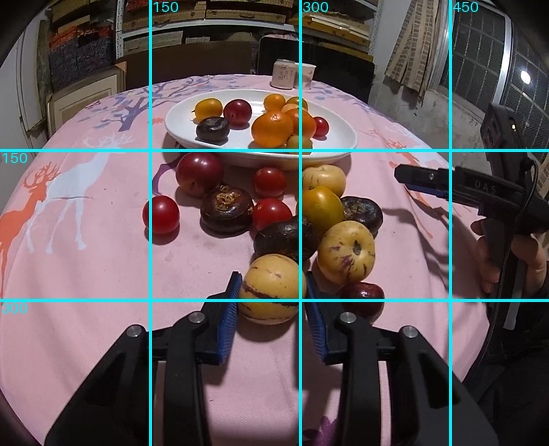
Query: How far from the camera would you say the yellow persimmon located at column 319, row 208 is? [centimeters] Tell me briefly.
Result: Approximately 14.4 cm.
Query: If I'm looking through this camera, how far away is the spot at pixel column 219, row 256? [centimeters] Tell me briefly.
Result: I'd estimate 14.2 cm.
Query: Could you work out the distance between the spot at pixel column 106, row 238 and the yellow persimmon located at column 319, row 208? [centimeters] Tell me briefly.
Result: Around 16.9 cm, point to point.
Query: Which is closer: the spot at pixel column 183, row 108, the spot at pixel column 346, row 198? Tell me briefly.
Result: That's the spot at pixel column 346, row 198.
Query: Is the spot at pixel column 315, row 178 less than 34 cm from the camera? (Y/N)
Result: Y.
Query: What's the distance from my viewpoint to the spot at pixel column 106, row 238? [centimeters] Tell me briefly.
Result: The depth is 13.2 cm.
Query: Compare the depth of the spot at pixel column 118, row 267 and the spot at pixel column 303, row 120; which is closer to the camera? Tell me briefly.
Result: Pretty sure it's the spot at pixel column 118, row 267.
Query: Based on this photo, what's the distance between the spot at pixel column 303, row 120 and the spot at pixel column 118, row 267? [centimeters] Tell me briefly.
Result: Roughly 24.2 cm in a straight line.
